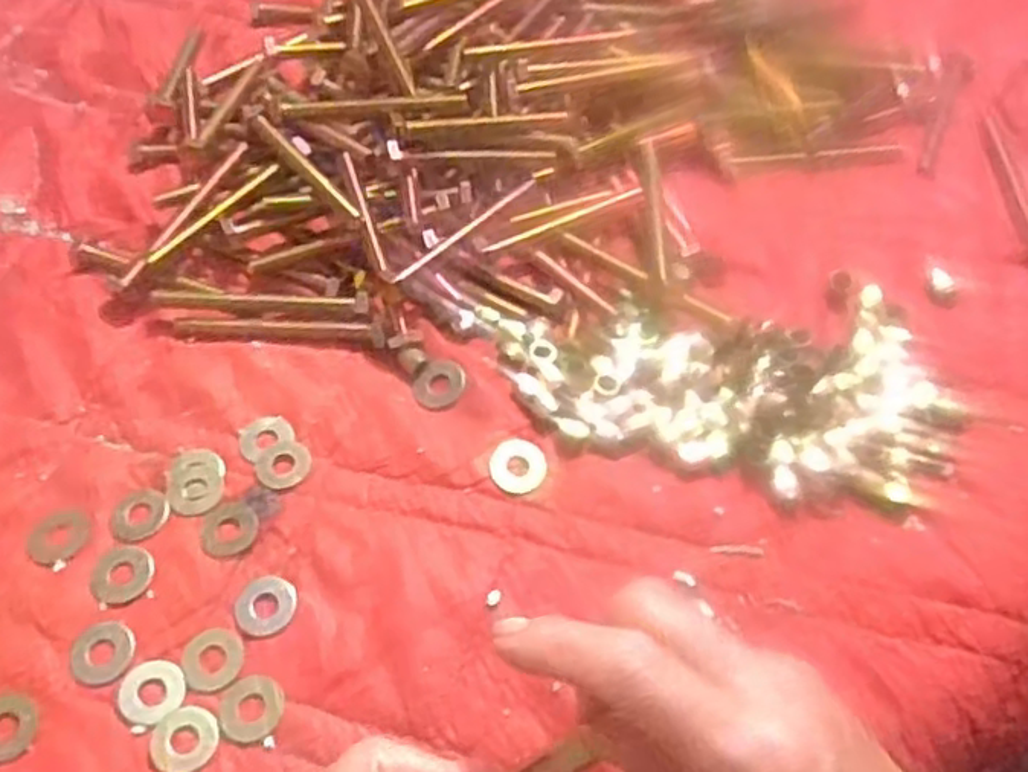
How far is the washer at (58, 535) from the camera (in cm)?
38.0
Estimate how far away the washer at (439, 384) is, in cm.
42.7
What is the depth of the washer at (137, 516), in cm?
39.0
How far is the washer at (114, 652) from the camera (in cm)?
35.6
